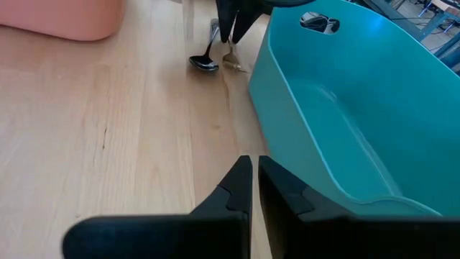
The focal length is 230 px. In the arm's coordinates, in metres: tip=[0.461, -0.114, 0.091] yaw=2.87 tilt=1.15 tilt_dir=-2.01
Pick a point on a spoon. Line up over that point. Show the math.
Spoon: at (203, 64)
Where the gripper would land: (200, 235)
Offset right in the image ≈ -0.016 m
Offset up in the image ≈ 0.197 m
Image right, in the arm's axes = (cos(yaw), sin(yaw)) = (cos(2.87), sin(2.87)) = (-0.963, 0.268)
Image up, in the arm's axes = (-sin(yaw), cos(yaw)) = (-0.268, -0.963)
Move = offset right × image right + offset up × image up = -0.016 × (-0.963, 0.268) + 0.197 × (-0.268, -0.963) = (-0.037, -0.194) m
New position = tip + move = (0.461, -0.114) + (-0.037, -0.194) = (0.424, -0.308) m
Distance to move = √((-0.037)² + (-0.194)²) = 0.197 m
Lined up already (within 0.02 m)? 0.197 ≥ 0.02, so no
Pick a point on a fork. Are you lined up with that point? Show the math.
Fork: at (233, 64)
Where the gripper would land: (200, 235)
Offset right in the image ≈ 0.026 m
Offset up in the image ≈ 0.229 m
Image right, in the arm's axes = (cos(yaw), sin(yaw)) = (cos(2.87), sin(2.87)) = (-0.963, 0.268)
Image up, in the arm's axes = (-sin(yaw), cos(yaw)) = (-0.268, -0.963)
Move = offset right × image right + offset up × image up = 0.026 × (-0.963, 0.268) + 0.229 × (-0.268, -0.963) = (-0.086, -0.214) m
New position = tip + move = (0.461, -0.114) + (-0.086, -0.214) = (0.375, -0.328) m
Distance to move = √((-0.086)² + (-0.214)²) = 0.231 m
Lined up (within 0.02 m)? 0.231 ≥ 0.02, so no
